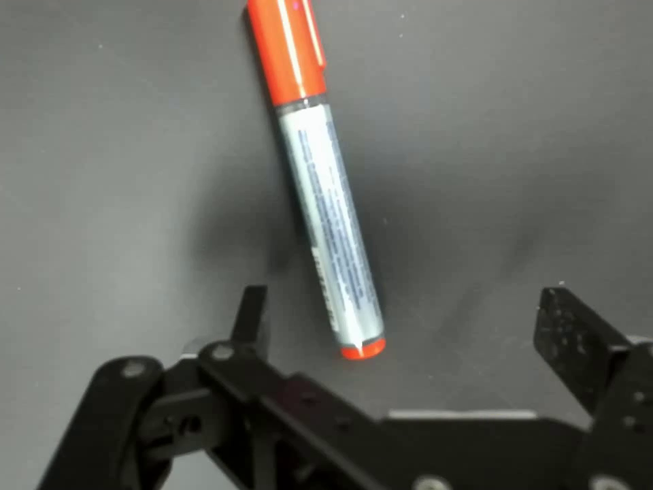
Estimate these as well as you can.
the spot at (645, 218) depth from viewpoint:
0.203 m
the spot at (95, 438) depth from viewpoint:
0.086 m
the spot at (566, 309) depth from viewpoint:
0.144 m
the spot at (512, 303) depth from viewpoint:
0.204 m
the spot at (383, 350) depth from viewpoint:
0.201 m
